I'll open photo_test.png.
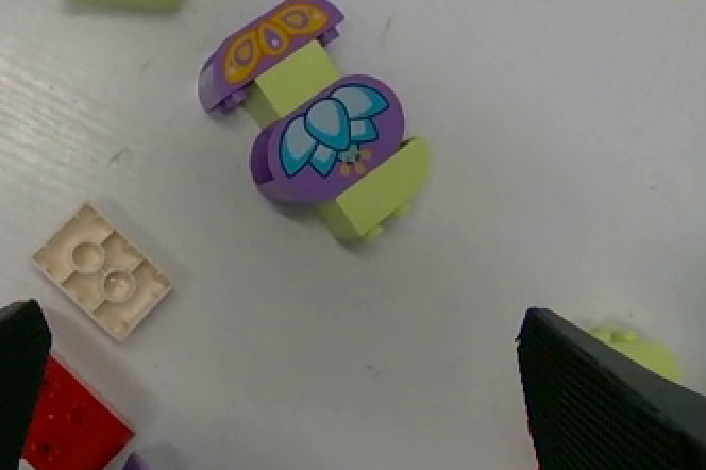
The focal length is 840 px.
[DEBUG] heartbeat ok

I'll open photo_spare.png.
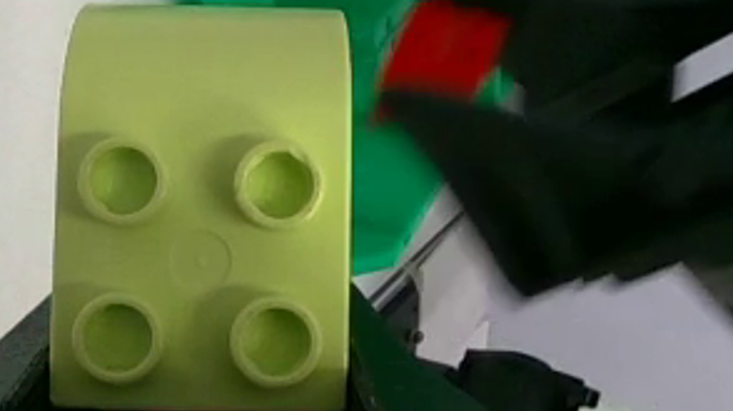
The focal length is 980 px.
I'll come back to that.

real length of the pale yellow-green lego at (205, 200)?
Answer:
4.5 cm
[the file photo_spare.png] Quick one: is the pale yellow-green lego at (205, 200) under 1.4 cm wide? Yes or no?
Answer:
no
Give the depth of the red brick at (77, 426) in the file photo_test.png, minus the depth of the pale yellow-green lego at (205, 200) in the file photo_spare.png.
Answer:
18.9 cm
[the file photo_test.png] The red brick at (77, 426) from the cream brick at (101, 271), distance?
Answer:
6.0 cm
